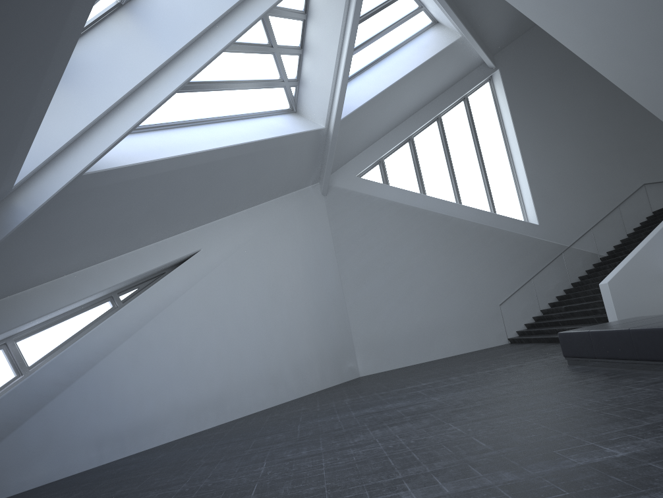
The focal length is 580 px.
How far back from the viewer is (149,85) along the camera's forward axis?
9097 millimetres

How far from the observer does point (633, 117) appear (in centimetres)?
2275

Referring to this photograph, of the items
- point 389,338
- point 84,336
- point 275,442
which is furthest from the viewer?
point 389,338

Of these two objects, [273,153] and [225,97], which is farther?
[273,153]

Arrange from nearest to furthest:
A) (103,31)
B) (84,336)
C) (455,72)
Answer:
(103,31)
(84,336)
(455,72)

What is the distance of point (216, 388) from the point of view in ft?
38.8

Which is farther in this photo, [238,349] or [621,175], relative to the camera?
[621,175]

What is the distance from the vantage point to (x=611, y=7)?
11514mm

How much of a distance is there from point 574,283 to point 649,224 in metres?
3.60

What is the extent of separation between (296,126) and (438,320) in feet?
24.8

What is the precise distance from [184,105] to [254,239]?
369cm

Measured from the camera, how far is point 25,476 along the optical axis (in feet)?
26.5

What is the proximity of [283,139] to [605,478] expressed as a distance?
38.6 ft

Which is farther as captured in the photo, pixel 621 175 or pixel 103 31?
pixel 621 175

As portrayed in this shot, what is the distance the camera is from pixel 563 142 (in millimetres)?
21414

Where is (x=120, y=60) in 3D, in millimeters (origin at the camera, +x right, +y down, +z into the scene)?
(-3147, -2817, 8736)

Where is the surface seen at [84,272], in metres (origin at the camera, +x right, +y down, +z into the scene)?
(-4.30, 0.40, 10.16)

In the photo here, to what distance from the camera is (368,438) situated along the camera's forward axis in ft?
22.5

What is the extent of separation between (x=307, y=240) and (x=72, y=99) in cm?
891

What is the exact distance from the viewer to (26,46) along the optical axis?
397 centimetres

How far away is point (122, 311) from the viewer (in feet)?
34.0

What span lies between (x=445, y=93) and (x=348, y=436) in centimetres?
1556

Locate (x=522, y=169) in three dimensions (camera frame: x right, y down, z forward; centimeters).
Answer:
(676, -283, 2074)
